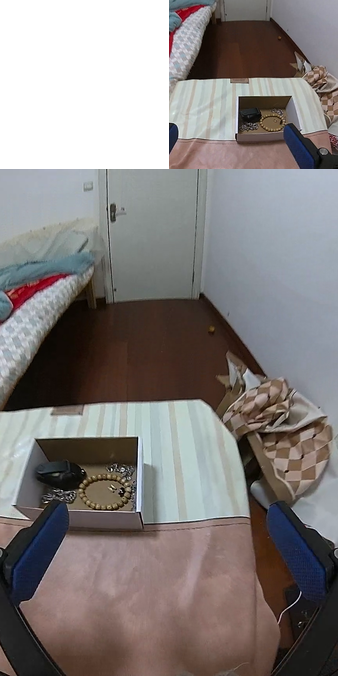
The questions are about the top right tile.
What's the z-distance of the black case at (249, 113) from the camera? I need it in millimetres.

Estimated at 356 millimetres.

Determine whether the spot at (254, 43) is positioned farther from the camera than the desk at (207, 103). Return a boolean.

true

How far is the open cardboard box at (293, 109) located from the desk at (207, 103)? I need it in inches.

Around 11.2 inches, point to point.

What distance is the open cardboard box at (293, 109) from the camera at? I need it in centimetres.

37.2 centimetres or so.

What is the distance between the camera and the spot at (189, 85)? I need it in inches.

Roughly 18.4 inches from the viewpoint.

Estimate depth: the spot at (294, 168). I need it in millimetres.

I'd say 300 millimetres.

